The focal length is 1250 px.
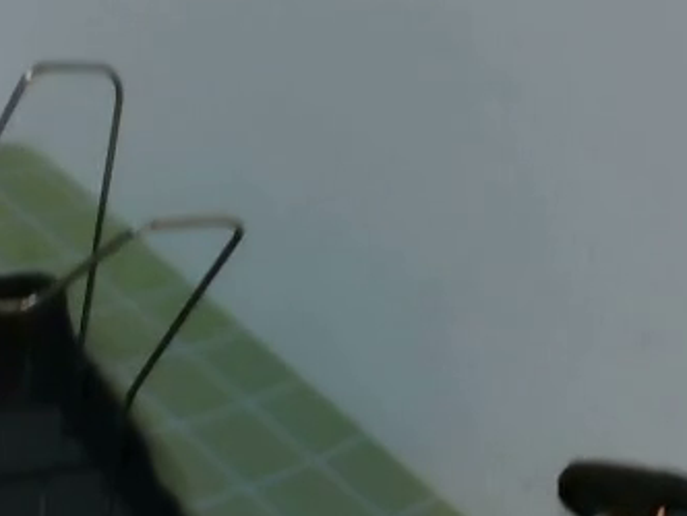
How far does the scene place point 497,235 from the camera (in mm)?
523

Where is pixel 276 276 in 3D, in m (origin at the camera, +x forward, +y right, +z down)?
(0.628, -0.034, 0.009)

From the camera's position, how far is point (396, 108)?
0.55 metres

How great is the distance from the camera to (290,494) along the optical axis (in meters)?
0.51

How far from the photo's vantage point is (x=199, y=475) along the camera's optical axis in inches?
19.86

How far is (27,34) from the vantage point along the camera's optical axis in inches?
29.05

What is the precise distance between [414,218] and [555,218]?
7.5cm

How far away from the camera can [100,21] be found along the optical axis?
0.69 meters

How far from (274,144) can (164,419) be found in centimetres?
15.2

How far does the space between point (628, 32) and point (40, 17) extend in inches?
15.27

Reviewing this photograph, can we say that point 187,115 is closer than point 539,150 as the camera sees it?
No

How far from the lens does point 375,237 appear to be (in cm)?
57.3

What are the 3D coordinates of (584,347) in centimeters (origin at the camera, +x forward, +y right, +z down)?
(50.3, 9.7, 3.6)

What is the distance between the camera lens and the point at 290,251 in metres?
0.62

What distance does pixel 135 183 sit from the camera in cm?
69.6

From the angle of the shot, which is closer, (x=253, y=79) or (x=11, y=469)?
(x=11, y=469)

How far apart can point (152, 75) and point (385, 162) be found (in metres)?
0.17

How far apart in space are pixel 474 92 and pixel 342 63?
7.6 cm

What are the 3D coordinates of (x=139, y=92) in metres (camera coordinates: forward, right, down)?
(0.675, -0.109, -0.089)

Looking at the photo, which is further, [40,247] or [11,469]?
[40,247]

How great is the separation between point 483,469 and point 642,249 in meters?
0.13
